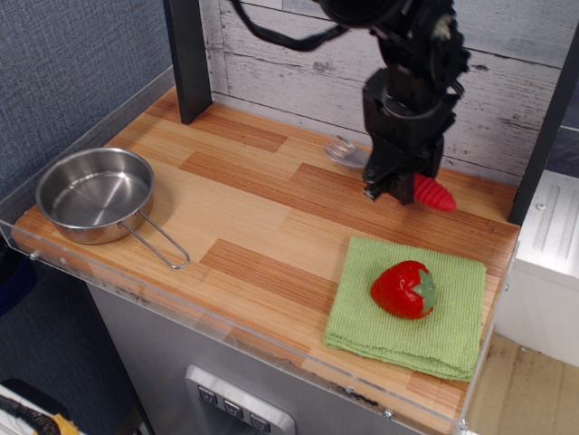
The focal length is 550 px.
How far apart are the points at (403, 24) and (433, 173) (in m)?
0.194
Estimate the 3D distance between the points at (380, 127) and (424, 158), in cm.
6.2
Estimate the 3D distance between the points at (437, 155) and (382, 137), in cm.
5.4
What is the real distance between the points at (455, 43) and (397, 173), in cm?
11.4
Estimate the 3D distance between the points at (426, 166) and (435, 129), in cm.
5.0
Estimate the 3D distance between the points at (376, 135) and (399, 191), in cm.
4.8
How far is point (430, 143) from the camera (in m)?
0.434
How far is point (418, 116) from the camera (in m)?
0.371
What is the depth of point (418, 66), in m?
0.347
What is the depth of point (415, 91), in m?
0.357
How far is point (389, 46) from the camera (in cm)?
36.0
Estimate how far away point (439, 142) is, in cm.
43.1
